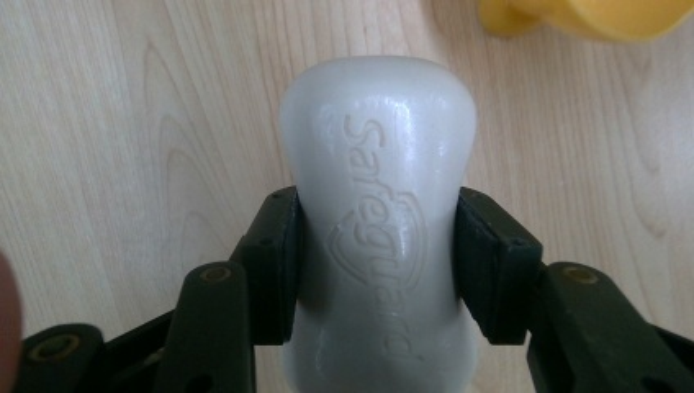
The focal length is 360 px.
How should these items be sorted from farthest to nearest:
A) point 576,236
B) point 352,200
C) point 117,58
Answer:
point 576,236 → point 117,58 → point 352,200

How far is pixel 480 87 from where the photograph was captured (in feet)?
0.543

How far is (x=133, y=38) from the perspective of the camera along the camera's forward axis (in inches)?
6.08

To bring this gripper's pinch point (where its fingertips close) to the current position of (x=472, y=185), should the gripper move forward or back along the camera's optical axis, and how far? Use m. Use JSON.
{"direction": "forward", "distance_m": 0.058}

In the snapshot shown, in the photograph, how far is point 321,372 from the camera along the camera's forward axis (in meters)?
0.082

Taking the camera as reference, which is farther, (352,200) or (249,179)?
(249,179)

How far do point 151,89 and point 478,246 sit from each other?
0.498 ft

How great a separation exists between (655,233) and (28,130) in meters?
0.301

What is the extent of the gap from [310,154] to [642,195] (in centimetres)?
18.3

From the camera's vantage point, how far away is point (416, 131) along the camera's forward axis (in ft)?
0.251

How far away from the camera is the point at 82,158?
0.159m

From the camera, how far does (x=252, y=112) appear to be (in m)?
0.161

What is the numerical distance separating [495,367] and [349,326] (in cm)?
13.9

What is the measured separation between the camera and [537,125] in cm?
16.9

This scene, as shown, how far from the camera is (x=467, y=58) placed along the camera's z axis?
16.4cm

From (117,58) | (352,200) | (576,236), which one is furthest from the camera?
(576,236)

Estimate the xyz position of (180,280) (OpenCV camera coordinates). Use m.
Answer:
(-0.078, 0.040, 0.168)

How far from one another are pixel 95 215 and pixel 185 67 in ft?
0.259

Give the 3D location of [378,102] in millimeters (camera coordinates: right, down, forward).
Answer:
(7, -20, 75)

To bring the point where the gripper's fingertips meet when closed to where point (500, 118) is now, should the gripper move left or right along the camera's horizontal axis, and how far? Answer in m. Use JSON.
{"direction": "right", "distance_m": 0.064}

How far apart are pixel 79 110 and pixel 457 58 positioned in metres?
0.172

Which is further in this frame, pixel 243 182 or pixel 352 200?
pixel 243 182

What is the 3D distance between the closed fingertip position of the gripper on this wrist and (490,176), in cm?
8.5

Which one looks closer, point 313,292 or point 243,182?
point 313,292

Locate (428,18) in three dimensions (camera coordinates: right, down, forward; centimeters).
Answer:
(3.7, -8.0, 16.1)

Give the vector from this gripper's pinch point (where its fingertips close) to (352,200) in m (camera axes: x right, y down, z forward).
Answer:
(-0.007, -0.006, -0.035)

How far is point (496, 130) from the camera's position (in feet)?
0.551
